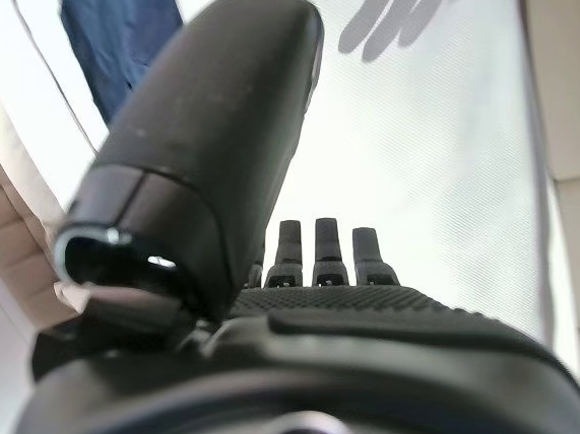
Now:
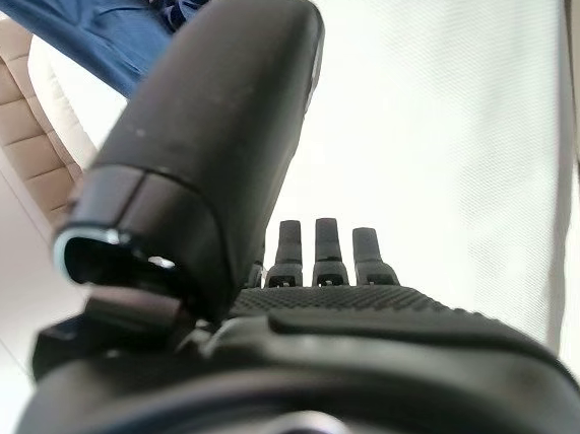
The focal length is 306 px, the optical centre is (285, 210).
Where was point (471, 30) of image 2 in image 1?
[445, 59]
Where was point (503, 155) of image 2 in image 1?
[486, 174]
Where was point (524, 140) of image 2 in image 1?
[504, 158]
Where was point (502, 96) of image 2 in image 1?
[479, 118]
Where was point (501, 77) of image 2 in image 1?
[476, 101]
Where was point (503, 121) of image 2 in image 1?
[483, 141]
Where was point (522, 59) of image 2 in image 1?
[493, 83]
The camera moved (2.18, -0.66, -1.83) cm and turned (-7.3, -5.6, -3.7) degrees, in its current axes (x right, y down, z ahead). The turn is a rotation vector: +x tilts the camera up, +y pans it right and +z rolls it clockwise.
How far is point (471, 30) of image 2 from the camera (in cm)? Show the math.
In image 1: (445, 59)
Lens distortion: small
With the camera's turn undone = (445, 59) rotated by (7.3, 5.6, 3.7) degrees = (512, 9)
Disparity in x = 512 - 471 = 41 px
Pixels from centre = 512 - 285 = 227 px
Depth = (focal length × move right - pixels from centre × move ahead) / disparity = (306 × 2.18 - 227 × (-1.83)) / 41 = (667.08 - (-415.41)) / 41 = 1082.49 / 41 = 26.4 cm
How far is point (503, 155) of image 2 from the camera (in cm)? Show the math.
In image 1: (486, 174)
Lens distortion: small
With the camera's turn undone = (486, 174) rotated by (7.3, 5.6, 3.7) degrees = (541, 145)
Disparity in x = 541 - 503 = 38 px
Pixels from centre = 541 - 285 = 256 px
Depth = (focal length × move right - pixels from centre × move ahead) / disparity = (306 × 2.18 - 256 × (-1.83)) / 38 = (667.08 - (-468.48)) / 38 = 1135.56 / 38 = 29.9 cm
